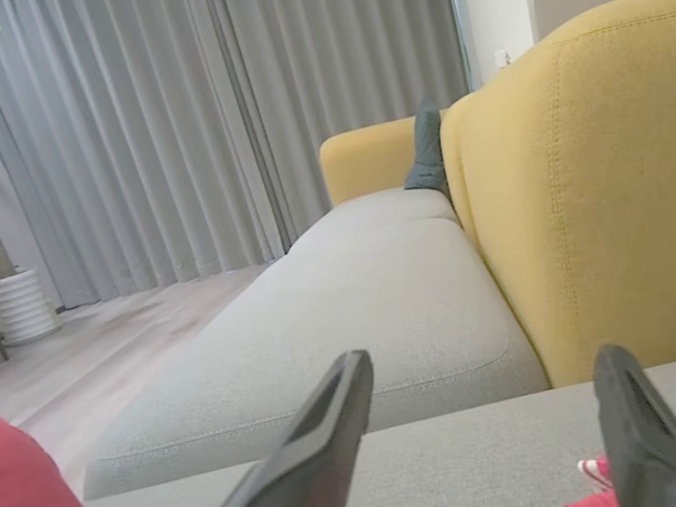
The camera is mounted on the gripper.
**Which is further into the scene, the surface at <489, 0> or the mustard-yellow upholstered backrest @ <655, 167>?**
surface at <489, 0>

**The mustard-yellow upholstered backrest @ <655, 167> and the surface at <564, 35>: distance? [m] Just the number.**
0.16

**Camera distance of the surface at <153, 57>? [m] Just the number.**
3.86

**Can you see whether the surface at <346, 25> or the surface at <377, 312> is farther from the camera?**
surface at <346, 25>

